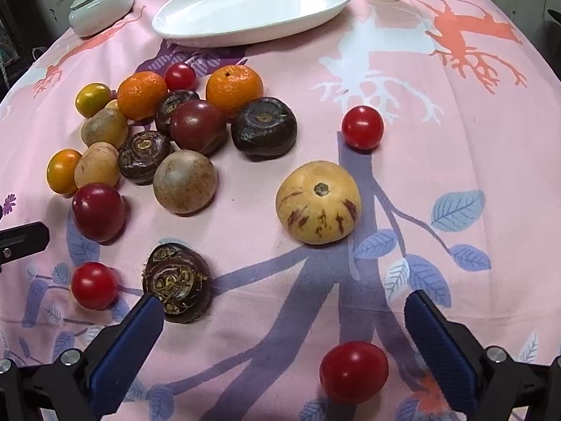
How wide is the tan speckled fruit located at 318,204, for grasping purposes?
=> 4.4 cm
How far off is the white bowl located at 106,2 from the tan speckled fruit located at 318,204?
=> 55.7 cm
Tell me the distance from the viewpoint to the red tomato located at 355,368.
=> 10.9 cm
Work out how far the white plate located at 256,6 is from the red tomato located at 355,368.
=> 41.1 cm
